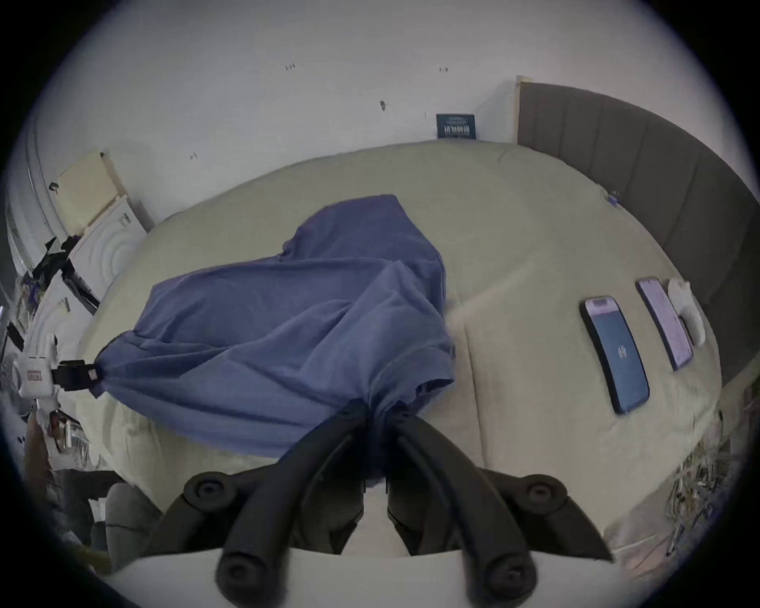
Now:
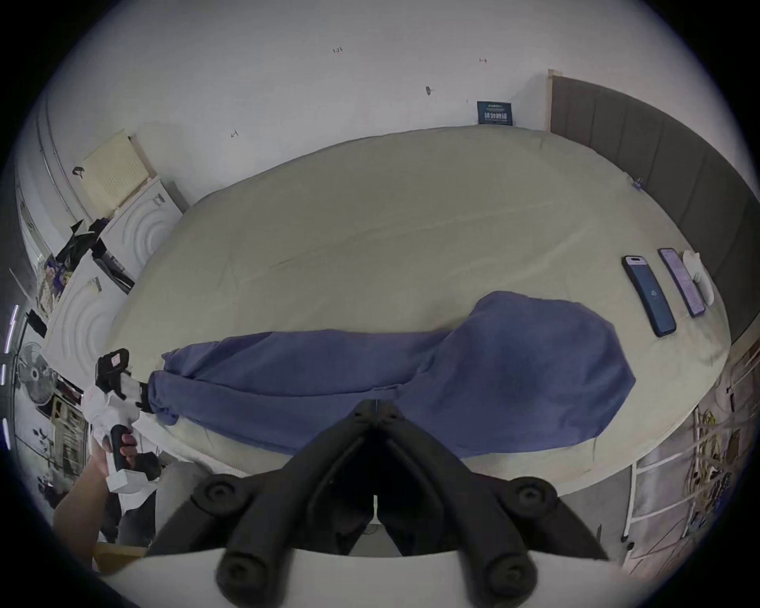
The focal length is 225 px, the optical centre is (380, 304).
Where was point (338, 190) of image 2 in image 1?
[259, 226]
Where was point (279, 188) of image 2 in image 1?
[220, 218]
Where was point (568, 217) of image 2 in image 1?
[510, 252]
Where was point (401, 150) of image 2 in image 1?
[339, 174]
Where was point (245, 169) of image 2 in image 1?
[205, 191]
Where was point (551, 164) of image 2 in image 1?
[507, 181]
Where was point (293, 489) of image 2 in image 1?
on the gripper
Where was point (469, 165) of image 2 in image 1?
[402, 189]
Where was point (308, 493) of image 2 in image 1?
on the gripper
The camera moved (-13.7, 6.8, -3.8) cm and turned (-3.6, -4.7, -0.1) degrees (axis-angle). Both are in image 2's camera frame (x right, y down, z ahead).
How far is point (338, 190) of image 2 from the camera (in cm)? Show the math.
In image 1: (259, 226)
Lens distortion: too large to triangulate
Estimated depth: about 49.3 cm
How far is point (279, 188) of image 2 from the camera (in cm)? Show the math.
In image 1: (220, 218)
Lens distortion: too large to triangulate
Estimated depth: about 63.1 cm
